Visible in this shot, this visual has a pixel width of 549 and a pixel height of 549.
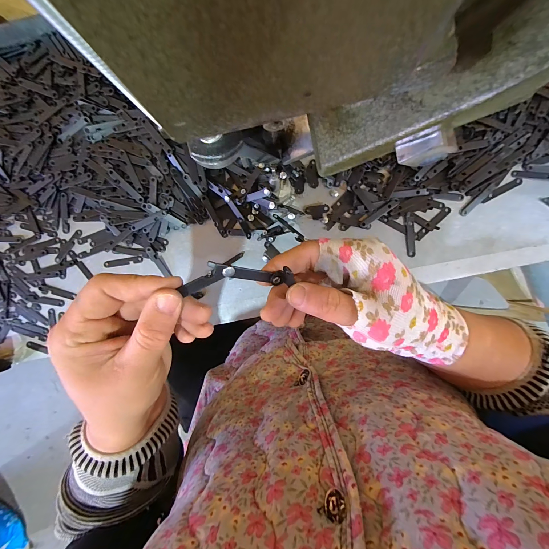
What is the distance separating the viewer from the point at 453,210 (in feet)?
1.048

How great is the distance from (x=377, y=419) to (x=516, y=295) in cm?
75.0

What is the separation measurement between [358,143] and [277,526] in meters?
0.230

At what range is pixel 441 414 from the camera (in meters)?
0.198

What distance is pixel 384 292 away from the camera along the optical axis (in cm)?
16.7

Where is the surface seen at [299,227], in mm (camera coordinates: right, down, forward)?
(31, -60, 326)

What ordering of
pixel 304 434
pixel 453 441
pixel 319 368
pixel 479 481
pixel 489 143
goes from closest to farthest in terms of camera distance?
1. pixel 479 481
2. pixel 453 441
3. pixel 304 434
4. pixel 319 368
5. pixel 489 143

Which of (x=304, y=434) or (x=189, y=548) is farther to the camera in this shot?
(x=304, y=434)

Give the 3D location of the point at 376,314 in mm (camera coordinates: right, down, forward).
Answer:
(63, 24, 163)

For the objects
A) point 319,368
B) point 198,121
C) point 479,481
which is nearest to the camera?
point 198,121

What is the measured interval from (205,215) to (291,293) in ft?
0.644

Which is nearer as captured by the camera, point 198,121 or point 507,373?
point 198,121

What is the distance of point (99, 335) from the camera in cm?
15.3

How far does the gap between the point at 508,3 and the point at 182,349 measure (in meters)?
0.521

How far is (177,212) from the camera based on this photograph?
1.031 ft

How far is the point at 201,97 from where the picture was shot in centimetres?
7.0

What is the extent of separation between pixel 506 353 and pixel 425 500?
0.136 metres

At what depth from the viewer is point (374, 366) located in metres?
0.267

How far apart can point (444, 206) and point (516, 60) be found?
0.266m

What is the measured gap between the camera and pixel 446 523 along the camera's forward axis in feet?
0.472

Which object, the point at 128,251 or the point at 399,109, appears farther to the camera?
the point at 128,251

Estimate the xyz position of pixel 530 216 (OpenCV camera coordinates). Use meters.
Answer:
(0.311, -0.071, 0.322)

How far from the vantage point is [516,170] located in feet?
1.040
